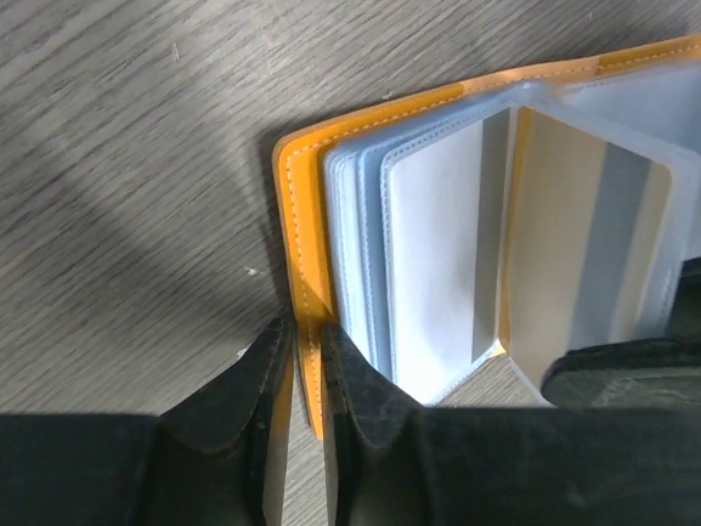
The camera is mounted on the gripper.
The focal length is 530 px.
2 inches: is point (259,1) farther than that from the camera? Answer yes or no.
Yes
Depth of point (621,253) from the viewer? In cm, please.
12.1
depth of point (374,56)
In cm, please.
12.9
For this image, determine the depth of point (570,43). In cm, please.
15.7
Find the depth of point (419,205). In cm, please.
13.5
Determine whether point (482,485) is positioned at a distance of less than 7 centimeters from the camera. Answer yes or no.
Yes
